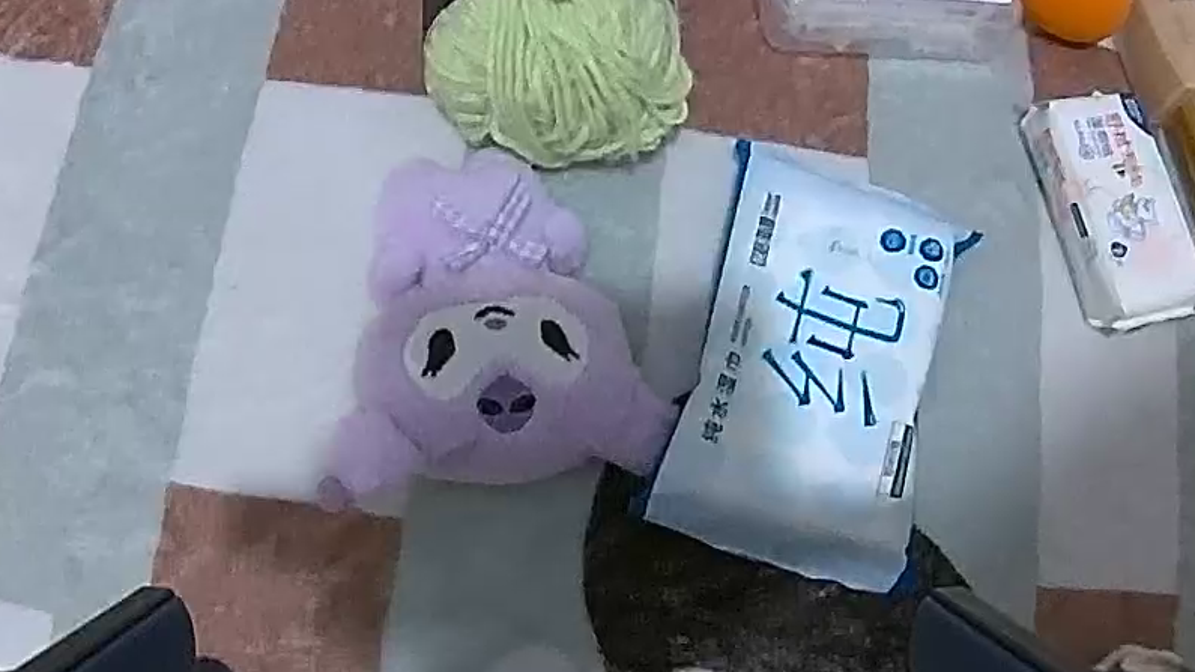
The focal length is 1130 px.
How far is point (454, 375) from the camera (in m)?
0.293
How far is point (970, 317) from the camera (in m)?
0.343
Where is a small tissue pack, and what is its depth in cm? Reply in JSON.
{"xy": [794, 438], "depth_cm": 30.9}
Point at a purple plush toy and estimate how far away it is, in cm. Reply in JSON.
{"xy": [493, 364], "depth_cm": 29.4}
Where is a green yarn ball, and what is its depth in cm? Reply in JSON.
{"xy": [559, 65], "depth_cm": 29.9}
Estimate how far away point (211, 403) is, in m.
0.324
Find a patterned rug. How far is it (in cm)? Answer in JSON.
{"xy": [42, 316], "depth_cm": 33.1}
